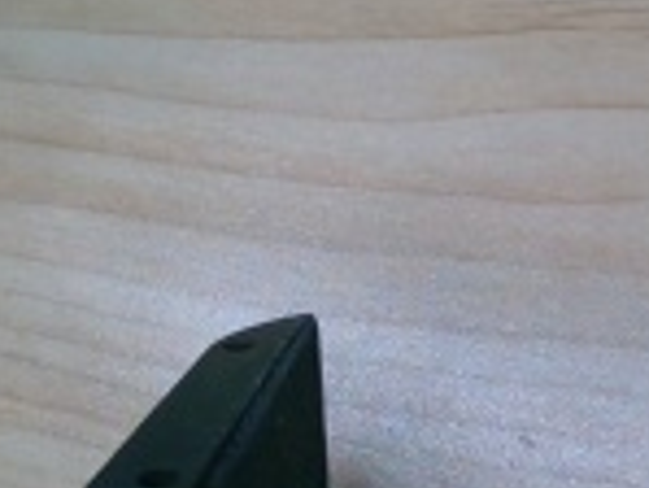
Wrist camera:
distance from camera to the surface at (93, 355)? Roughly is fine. 5 inches
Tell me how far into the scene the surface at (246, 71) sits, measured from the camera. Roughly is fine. 6 inches
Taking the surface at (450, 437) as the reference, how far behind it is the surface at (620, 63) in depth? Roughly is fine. 1 inch
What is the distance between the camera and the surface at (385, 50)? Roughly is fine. 6 inches
